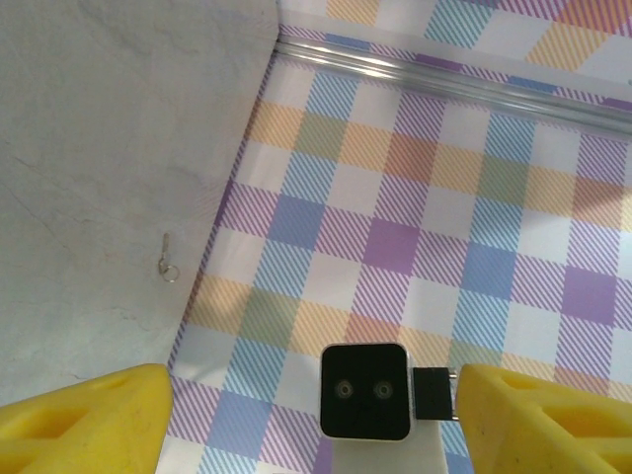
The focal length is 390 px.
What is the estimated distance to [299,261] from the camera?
0.687 m

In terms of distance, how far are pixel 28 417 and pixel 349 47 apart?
2.607ft

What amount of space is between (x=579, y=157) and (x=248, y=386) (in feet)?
2.423

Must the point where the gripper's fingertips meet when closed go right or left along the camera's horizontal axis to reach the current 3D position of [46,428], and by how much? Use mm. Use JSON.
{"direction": "left", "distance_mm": 50}

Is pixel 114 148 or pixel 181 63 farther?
pixel 181 63

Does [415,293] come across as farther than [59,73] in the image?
Yes

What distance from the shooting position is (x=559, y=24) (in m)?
0.585

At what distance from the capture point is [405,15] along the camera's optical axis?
643 millimetres

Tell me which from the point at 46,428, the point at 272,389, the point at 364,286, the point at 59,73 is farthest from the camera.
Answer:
the point at 364,286

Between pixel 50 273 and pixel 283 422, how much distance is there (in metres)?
0.465

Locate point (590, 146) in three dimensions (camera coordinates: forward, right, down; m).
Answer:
(0.736, 0.537, -0.176)

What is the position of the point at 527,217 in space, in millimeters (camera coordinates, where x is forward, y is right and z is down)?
(705, 398, -38)

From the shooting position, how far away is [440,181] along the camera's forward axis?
0.722 metres

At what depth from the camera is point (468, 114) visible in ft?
2.469

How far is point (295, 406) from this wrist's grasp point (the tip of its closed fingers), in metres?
0.589

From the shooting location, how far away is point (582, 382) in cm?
63.6

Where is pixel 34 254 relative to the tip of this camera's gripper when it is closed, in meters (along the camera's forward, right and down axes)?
(0.162, -0.184, -0.025)

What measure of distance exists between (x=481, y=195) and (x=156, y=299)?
58.1 centimetres

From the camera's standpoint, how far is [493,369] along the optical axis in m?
0.085

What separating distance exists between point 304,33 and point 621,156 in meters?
0.650

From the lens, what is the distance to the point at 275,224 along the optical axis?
70.2 cm

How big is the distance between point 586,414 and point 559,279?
722mm

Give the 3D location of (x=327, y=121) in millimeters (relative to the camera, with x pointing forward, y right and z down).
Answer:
(750, 33, -225)

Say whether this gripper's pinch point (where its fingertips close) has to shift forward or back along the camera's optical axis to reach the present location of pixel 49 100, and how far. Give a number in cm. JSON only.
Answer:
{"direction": "forward", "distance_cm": 14.2}

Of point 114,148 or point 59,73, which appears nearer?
point 59,73

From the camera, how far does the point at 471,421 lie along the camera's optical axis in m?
0.090

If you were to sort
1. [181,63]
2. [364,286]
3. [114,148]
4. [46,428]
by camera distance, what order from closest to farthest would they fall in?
[46,428] < [114,148] < [181,63] < [364,286]
